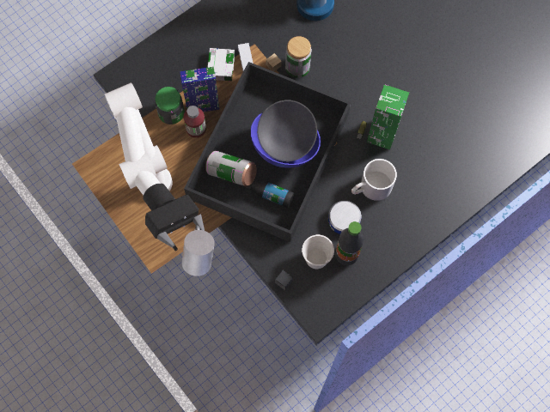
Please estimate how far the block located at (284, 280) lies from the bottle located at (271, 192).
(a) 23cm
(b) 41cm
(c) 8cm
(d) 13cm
a
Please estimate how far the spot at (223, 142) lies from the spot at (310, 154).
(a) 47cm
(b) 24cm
b
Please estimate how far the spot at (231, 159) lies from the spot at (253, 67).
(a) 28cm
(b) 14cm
a
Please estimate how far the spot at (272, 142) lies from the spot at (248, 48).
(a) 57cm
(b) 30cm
b
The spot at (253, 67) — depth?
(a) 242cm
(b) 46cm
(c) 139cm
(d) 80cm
a
